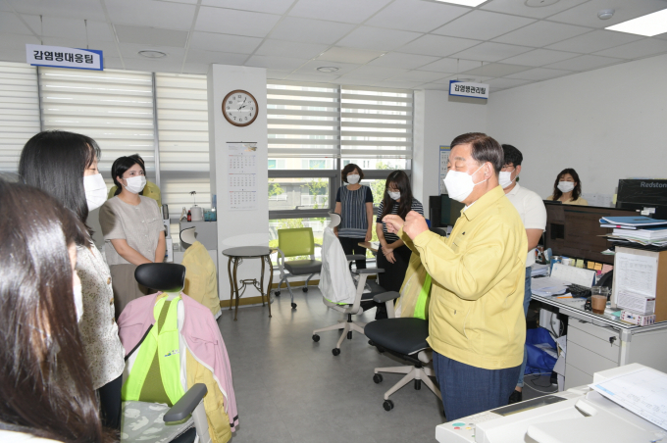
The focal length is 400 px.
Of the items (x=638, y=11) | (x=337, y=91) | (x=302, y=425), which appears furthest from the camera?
(x=337, y=91)

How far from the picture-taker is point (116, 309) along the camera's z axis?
247 centimetres

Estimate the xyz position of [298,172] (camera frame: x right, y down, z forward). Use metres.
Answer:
(-0.52, -0.74, 6.00)

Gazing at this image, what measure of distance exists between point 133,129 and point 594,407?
222 inches

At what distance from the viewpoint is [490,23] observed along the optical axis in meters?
3.46

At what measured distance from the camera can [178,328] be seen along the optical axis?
5.65 ft

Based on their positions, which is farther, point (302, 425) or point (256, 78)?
point (256, 78)

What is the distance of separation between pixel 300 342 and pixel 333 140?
10.6 ft

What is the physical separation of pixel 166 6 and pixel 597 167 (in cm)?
496

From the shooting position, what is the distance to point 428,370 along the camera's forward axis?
2965 mm

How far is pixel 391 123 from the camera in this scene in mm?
6434

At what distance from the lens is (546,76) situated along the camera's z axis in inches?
211

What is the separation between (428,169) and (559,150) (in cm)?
181

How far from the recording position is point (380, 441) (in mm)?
2410

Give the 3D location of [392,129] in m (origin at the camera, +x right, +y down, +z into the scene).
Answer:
(0.95, -1.47, 6.46)

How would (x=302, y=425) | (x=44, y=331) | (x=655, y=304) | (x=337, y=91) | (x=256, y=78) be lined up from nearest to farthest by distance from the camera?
(x=44, y=331), (x=655, y=304), (x=302, y=425), (x=256, y=78), (x=337, y=91)

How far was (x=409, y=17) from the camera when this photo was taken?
3.34 m

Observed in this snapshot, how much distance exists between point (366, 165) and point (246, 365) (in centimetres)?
384

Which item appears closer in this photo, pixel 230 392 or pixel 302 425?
pixel 230 392

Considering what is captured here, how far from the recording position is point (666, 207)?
8.70 feet

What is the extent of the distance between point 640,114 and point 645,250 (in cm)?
322

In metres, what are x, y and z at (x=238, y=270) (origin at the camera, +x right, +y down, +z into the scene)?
(-1.20, 0.63, 5.09)

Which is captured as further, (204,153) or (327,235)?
(204,153)
